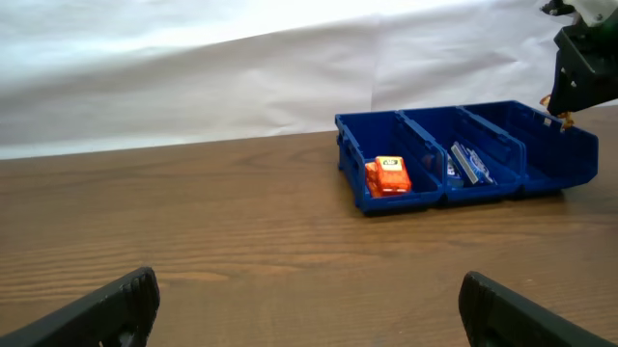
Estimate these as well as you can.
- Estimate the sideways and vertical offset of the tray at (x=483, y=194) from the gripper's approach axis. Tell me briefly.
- Move the gripper 8.1 inches right and 4.7 inches down.
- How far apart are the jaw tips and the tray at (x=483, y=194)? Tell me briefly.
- Approximately 14.4 inches.
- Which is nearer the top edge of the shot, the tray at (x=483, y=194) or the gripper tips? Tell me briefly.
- The tray at (x=483, y=194) is closer to the top edge than the gripper tips.
